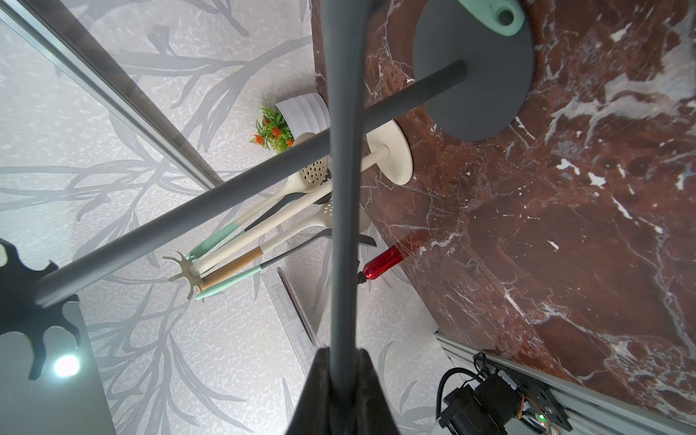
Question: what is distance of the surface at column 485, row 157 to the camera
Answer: 27.6 cm

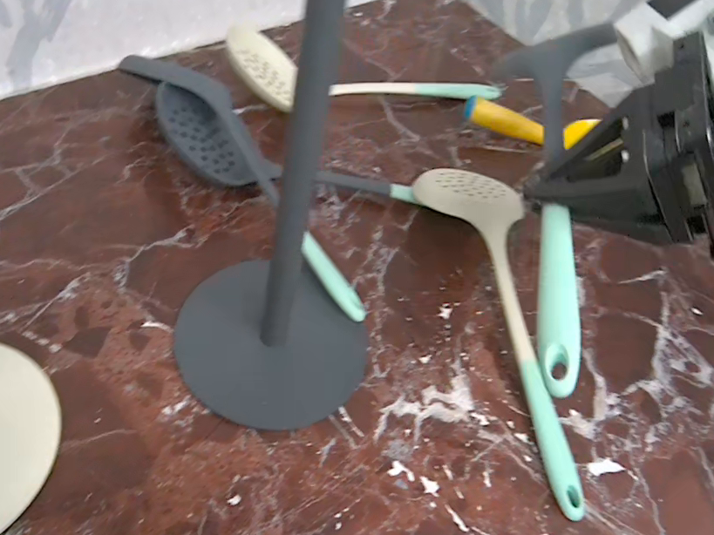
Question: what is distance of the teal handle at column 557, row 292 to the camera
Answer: 31.9 cm

